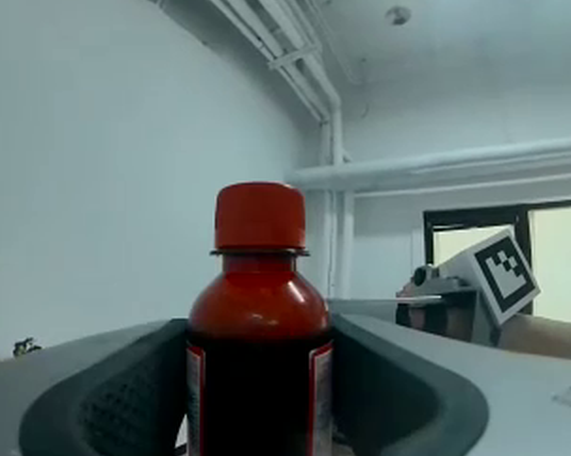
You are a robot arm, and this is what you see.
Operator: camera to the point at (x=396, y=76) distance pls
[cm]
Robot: Approximately 248.7 cm.
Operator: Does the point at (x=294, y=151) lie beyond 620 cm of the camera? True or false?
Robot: false
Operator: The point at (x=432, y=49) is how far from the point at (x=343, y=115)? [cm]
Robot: I get 109.2 cm.
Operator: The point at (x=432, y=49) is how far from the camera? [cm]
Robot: It's roughly 224.6 cm from the lens.
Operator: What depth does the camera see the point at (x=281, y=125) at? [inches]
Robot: 96.7 in.
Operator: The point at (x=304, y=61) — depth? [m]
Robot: Roughly 1.907 m from the viewpoint.
